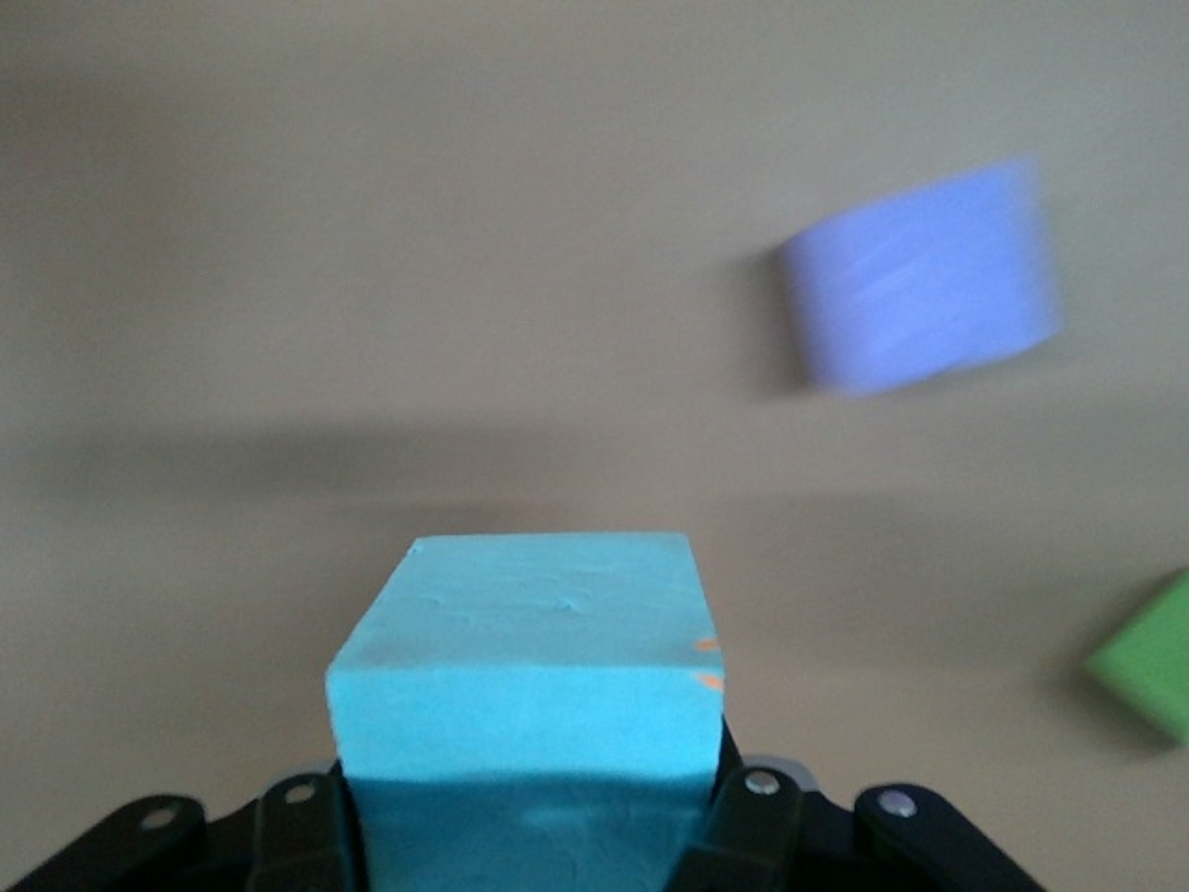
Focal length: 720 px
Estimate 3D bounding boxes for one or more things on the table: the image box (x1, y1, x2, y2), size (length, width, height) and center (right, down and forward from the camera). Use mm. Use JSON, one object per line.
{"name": "purple-blue cube", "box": [782, 160, 1059, 396], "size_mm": [107, 60, 60], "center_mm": [124, -61, 255]}

